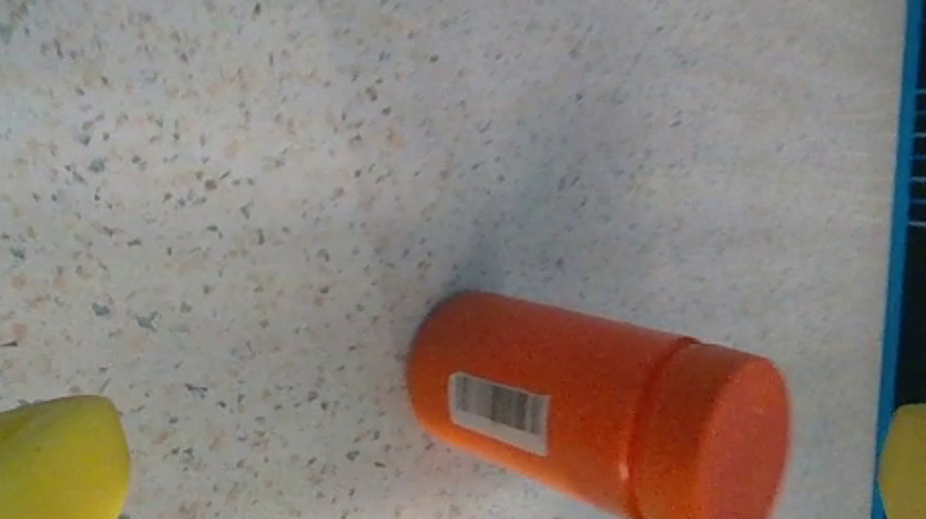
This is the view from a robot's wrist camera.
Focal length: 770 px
> Would the white barcode label at pixel x=496, y=409 overhang the gripper more than the orange cylindrical plastic bottle at pixel x=657, y=427 does?
No.
> From the camera's viewpoint, would 'go left of the orange cylindrical plastic bottle at pixel x=657, y=427' be a good hint for finding the white barcode label at pixel x=496, y=409?
Yes.
> Which direction, left or right, in the image should the orange cylindrical plastic bottle at pixel x=657, y=427 be carried to place it onto the white barcode label at pixel x=496, y=409?
Left.
> For a product photo, which of the white barcode label at pixel x=496, y=409 or the orange cylindrical plastic bottle at pixel x=657, y=427 would need the bigger light tent?
The orange cylindrical plastic bottle.
